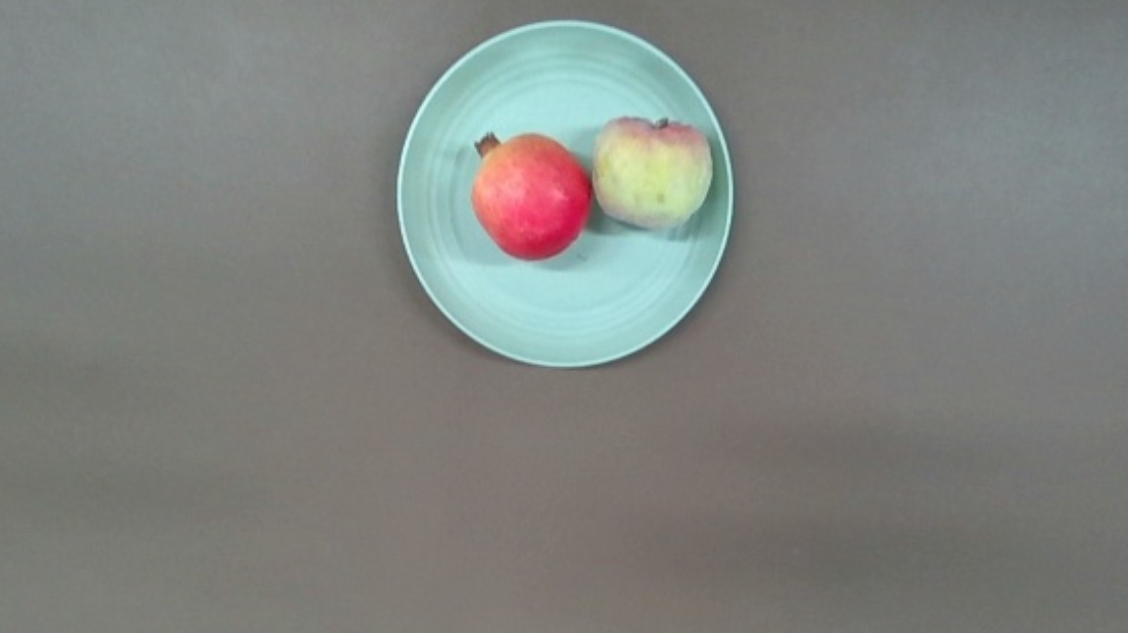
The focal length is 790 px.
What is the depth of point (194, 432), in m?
0.595
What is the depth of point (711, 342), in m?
0.575
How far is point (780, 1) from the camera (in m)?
0.523
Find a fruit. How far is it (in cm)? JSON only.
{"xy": [530, 194], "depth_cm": 47.2}
